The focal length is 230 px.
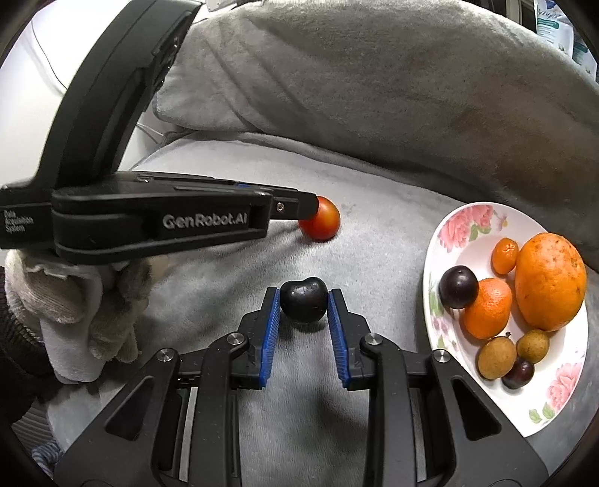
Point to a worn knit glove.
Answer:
(71, 300)

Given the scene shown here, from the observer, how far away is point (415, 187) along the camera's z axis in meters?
0.207

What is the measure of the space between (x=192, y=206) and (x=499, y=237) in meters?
0.210

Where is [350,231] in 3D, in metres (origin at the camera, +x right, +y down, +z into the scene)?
(0.039, -0.004, 0.178)

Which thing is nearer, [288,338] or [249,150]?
[288,338]

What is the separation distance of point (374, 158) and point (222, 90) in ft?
0.720

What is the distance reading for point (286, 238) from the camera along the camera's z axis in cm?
18.1

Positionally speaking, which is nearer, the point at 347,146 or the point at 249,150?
the point at 347,146

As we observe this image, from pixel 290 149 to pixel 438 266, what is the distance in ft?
0.700

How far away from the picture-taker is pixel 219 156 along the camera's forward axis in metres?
0.277

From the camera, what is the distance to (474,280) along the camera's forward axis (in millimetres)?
98

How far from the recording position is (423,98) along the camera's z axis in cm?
14.1

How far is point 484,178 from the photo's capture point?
15.7 centimetres

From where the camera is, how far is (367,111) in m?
0.180

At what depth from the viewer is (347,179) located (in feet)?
0.726

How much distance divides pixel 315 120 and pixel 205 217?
0.201m

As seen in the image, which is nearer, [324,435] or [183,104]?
[324,435]

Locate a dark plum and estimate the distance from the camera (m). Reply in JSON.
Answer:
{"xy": [303, 305], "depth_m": 0.120}

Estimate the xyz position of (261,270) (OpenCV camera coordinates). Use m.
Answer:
(-0.028, 0.024, 0.164)
